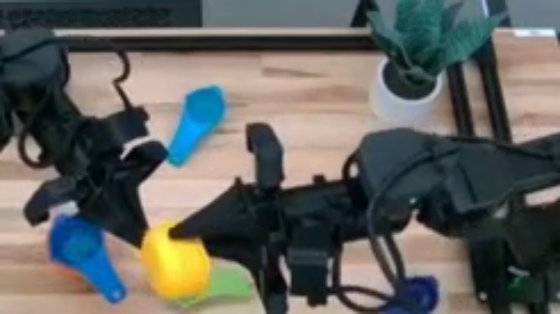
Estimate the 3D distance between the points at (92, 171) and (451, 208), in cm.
33.2
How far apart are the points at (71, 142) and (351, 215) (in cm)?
28.6
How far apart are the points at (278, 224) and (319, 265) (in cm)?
8.0
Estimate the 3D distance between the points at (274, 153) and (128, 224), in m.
0.203
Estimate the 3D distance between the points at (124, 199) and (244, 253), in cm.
15.1
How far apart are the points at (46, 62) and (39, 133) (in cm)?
9.3
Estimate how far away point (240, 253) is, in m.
0.629
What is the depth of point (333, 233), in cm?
62.1
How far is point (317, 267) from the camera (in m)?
0.565
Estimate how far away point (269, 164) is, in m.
0.574
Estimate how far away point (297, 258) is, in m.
0.567
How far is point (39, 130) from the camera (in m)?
0.745
